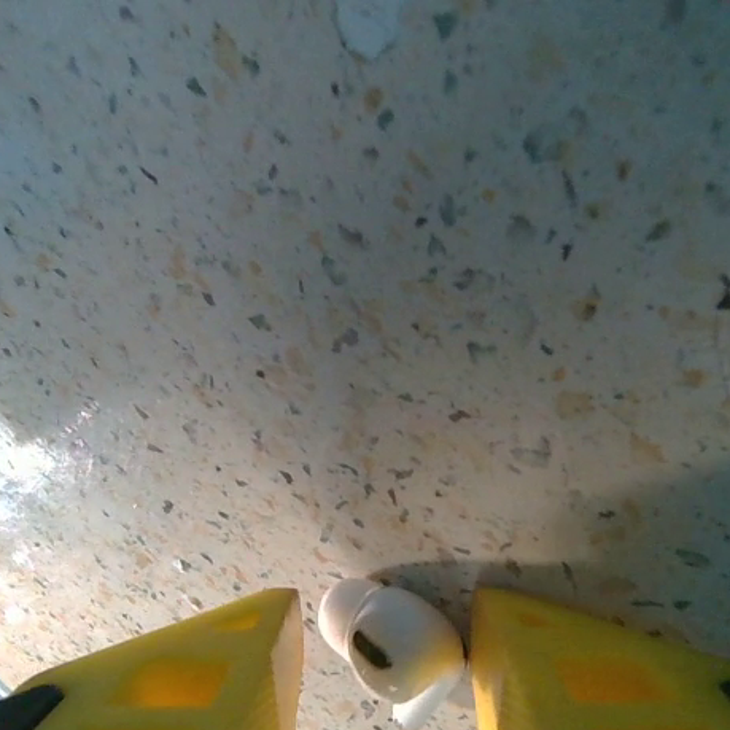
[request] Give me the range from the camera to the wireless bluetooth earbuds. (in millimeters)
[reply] 90 millimetres
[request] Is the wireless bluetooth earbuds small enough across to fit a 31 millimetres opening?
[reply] yes
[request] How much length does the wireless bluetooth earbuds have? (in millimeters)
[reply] 25 millimetres
